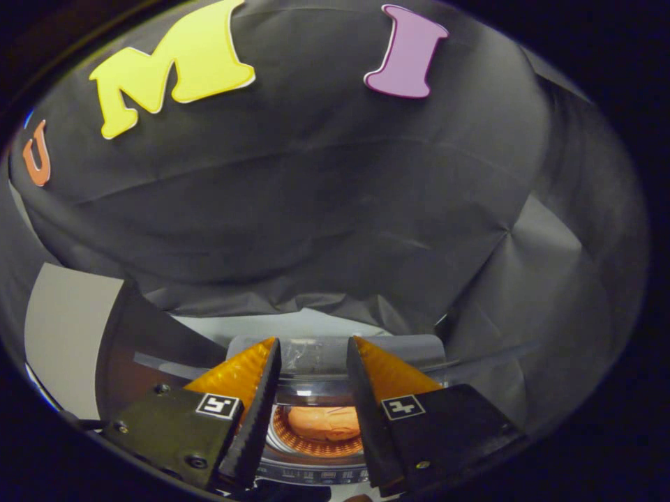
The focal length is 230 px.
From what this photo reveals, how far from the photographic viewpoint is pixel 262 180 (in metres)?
0.432

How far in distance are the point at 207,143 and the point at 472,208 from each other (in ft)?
1.976

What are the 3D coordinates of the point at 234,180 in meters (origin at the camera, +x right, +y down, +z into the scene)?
(-0.206, -0.171, 0.414)

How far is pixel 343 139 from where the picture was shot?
15.11 inches

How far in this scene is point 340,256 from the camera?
2.437ft

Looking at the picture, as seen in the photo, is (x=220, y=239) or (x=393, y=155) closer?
(x=393, y=155)

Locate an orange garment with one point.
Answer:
(324, 422)

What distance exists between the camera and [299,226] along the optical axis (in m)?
0.581

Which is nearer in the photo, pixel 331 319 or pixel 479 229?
pixel 479 229

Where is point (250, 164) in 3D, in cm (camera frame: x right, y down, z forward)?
(-16.2, -19.7, 38.9)

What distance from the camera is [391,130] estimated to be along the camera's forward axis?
0.373m

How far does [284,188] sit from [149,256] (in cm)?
56.7

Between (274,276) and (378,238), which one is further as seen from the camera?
(274,276)

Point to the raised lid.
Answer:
(340, 352)

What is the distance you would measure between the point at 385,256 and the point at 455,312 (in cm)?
34.8

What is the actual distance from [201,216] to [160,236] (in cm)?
18.5

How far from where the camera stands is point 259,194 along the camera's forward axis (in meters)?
0.462

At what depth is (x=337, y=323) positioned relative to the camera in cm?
96.5

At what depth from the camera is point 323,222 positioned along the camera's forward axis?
1.919 ft

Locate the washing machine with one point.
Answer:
(313,467)
